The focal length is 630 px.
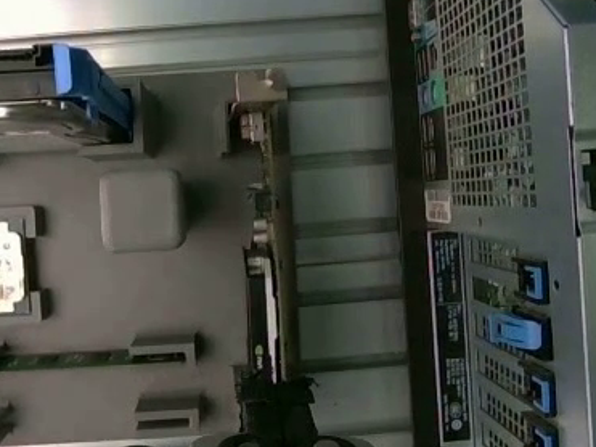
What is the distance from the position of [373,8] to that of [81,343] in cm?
25.5

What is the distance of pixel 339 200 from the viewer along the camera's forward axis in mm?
372

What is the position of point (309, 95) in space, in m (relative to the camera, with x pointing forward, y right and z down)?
(0.368, 0.006, -0.074)

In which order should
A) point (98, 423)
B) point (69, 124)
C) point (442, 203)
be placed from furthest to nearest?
point (98, 423)
point (442, 203)
point (69, 124)

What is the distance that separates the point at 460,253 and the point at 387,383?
8.7cm

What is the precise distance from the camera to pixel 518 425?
0.312 metres

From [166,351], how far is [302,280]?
8.9 cm

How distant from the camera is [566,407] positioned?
227 millimetres

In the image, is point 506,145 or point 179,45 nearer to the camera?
point 506,145

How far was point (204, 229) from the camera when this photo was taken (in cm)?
36.0

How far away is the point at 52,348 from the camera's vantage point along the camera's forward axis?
1.153 feet

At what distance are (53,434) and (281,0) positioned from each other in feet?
0.926

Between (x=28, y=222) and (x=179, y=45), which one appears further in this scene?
(x=179, y=45)

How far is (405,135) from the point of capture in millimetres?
358

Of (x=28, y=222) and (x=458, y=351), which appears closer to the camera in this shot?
(x=28, y=222)

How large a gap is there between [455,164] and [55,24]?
0.769 ft

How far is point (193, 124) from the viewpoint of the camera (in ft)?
1.169

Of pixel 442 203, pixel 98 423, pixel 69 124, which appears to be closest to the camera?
pixel 69 124

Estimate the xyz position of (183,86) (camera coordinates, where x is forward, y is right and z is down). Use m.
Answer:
(0.354, -0.065, -0.078)

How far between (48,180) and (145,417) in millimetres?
142

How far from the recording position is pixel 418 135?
358 millimetres

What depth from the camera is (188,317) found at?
14.22 inches

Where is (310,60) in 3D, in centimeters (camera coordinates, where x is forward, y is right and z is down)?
(36.7, 0.7, -9.4)
